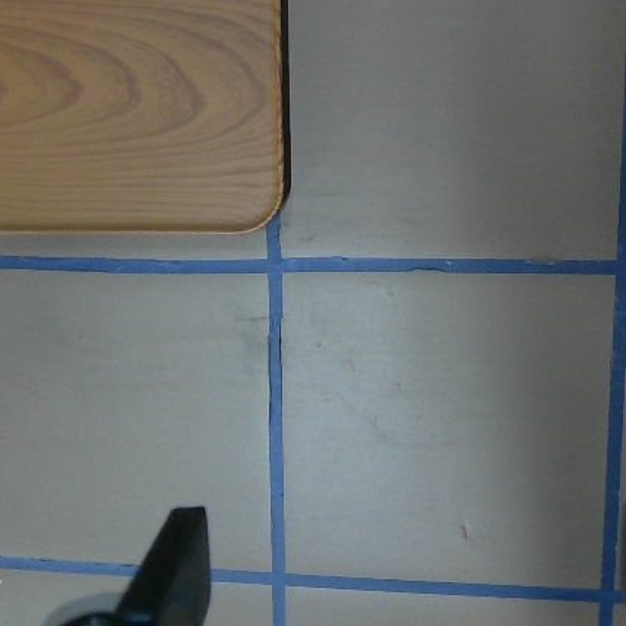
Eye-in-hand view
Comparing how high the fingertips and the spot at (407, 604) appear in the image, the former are higher.
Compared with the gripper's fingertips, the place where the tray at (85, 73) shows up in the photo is higher.
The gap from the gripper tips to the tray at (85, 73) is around 42.8 centimetres.
